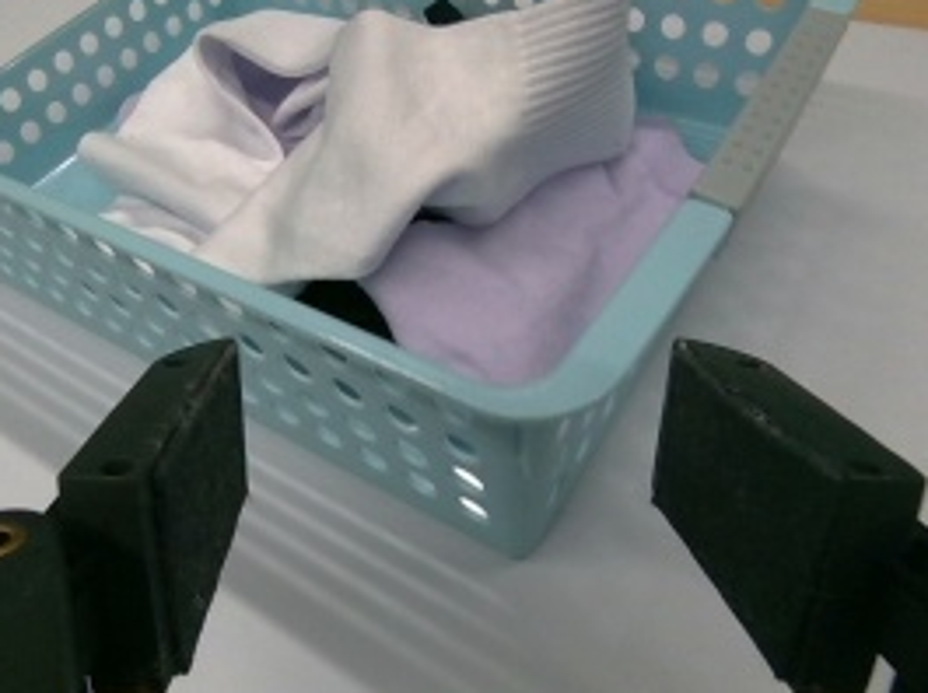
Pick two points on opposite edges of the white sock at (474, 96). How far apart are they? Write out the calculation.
Physical size ~ 12.5 cm
Opposite edges: (254, 190), (625, 33)
Size in the image = sqrt((625 - 254)**2 + (190 - 33)**2) = 403 px
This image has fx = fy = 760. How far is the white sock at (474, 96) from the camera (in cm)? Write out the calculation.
Distance = focal length * physical size / size in the image = 760 * 12.5 / 403 = 23.6 cm
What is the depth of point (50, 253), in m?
0.22
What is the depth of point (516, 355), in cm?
21.2
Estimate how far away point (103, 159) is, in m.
0.29
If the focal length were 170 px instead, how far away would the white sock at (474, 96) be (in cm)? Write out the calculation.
Distance = focal length * physical size / size in the image = 170 * 12.5 / 403 = 5.3 cm
